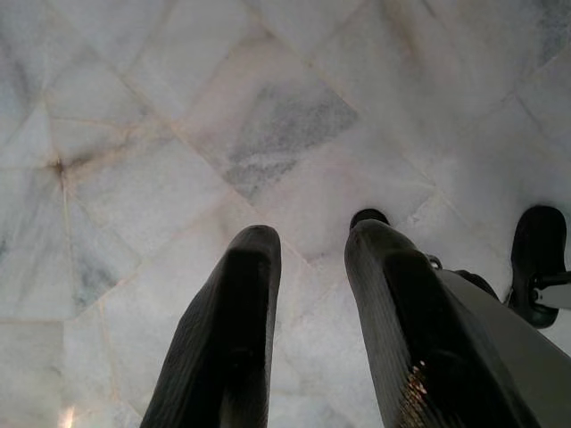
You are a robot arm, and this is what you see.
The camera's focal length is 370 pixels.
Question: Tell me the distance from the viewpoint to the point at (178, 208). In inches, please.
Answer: I'd say 27.5 inches.

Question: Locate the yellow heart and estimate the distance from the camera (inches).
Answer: No yellow heart in view, so I can't say.

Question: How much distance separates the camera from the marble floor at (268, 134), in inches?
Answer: About 26.1 inches from the camera.

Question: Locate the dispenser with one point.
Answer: I'd need a view that shows the dispenser, and this one doesn't.

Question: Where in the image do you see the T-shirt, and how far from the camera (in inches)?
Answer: I can't tell, because I don't see any T-shirt.

